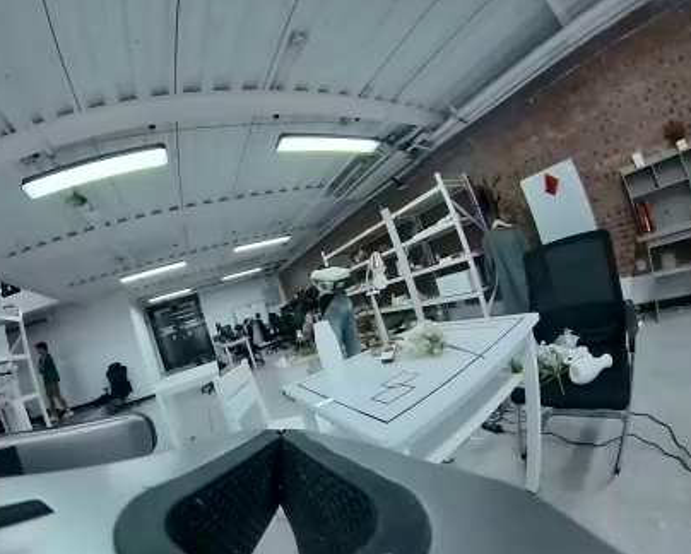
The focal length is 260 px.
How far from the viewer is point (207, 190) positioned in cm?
300.7

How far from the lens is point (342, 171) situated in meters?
3.809

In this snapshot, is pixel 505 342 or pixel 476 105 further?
pixel 476 105

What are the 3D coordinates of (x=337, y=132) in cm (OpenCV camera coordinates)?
(-3.6, -169.4, 290.9)

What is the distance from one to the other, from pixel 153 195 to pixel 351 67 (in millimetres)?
2535

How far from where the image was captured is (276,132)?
2.511 meters

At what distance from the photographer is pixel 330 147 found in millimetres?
2529

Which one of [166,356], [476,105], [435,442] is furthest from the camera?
[166,356]

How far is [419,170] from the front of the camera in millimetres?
3694

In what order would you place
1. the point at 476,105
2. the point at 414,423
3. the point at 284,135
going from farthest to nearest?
1. the point at 476,105
2. the point at 284,135
3. the point at 414,423

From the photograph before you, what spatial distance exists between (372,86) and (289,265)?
3555 millimetres

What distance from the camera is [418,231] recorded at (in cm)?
387.4

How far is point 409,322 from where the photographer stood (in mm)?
4058

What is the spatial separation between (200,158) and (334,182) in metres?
2.151

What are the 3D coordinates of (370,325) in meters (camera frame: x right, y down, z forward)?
(0.438, 0.826, 4.452)

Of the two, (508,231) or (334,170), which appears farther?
(334,170)

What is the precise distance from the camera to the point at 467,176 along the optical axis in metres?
3.171

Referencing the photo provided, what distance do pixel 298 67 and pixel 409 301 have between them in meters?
3.023

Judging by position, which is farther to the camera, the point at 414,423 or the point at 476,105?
the point at 476,105

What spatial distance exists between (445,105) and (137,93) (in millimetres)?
3315

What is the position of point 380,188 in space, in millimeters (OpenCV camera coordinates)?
(608, -1462, 4349)

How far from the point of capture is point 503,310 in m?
2.934

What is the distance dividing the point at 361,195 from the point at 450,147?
1690 mm
